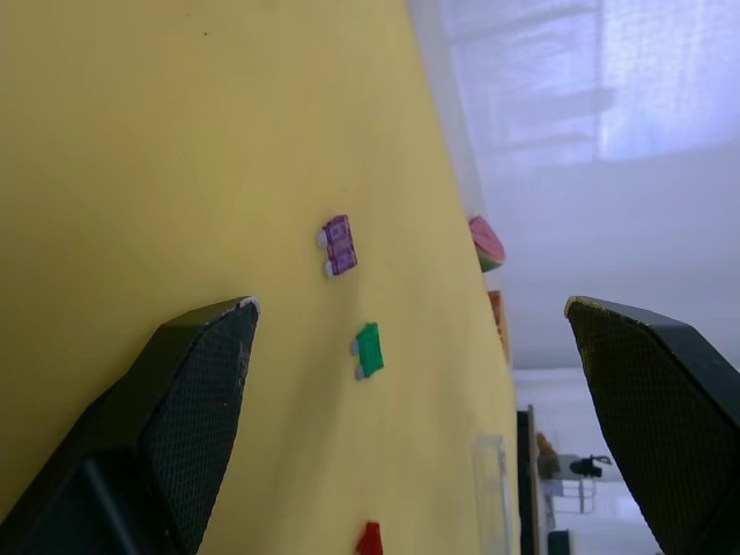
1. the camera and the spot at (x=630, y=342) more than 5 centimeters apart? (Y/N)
Y
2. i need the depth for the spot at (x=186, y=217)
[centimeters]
9.2 centimeters
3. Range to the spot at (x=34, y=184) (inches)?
2.6 inches
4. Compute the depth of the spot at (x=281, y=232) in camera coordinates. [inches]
5.0 inches
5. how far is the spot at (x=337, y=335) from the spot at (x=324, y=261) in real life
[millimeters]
26 millimeters
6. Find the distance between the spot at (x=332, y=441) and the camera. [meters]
0.140 meters
